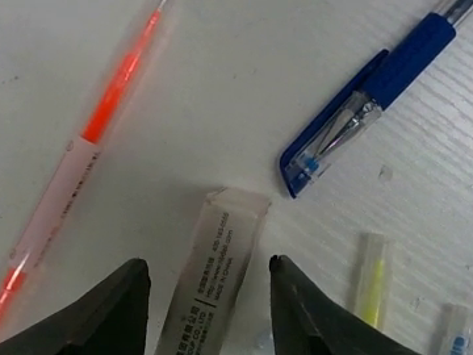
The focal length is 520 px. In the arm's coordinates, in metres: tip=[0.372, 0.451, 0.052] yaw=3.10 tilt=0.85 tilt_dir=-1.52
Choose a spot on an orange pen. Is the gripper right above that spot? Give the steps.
Orange pen: pixel (83, 151)
Spot straight below the gripper: (209, 268)
Offset right in the picture ≈ -0.043 m
Offset up in the picture ≈ 0.035 m
Picture right, in the arm's axes = (cos(yaw), sin(yaw)) = (cos(3.10), sin(3.10)) = (-0.999, 0.042)
Picture up, in the arm's axes = (-sin(yaw), cos(yaw)) = (-0.042, -0.999)
Move = offset right × picture right + offset up × picture up = -0.043 × (-0.999, 0.042) + 0.035 × (-0.042, -0.999) = (0.041, -0.037) m
Target = tip + move = (0.372, 0.451) + (0.041, -0.037) = (0.413, 0.414) m
Distance to move = √(0.041² + (-0.037)²) = 0.055 m
Lined up (within 0.02 m)? 0.055 ≥ 0.02, so no
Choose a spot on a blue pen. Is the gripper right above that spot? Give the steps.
Blue pen: pixel (389, 72)
Spot straight below the gripper: (209, 268)
Offset right in the picture ≈ 0.051 m
Offset up in the picture ≈ 0.054 m
Picture right, in the arm's axes = (cos(yaw), sin(yaw)) = (cos(3.10), sin(3.10)) = (-0.999, 0.042)
Picture up, in the arm's axes = (-sin(yaw), cos(yaw)) = (-0.042, -0.999)
Move = offset right × picture right + offset up × picture up = 0.051 × (-0.999, 0.042) + 0.054 × (-0.042, -0.999) = (-0.053, -0.052) m
Target = tip + move = (0.372, 0.451) + (-0.053, -0.052) = (0.319, 0.399) m
Distance to move = √((-0.053)² + (-0.052)²) = 0.074 m
Lined up (within 0.02 m)? 0.074 ≥ 0.02, so no
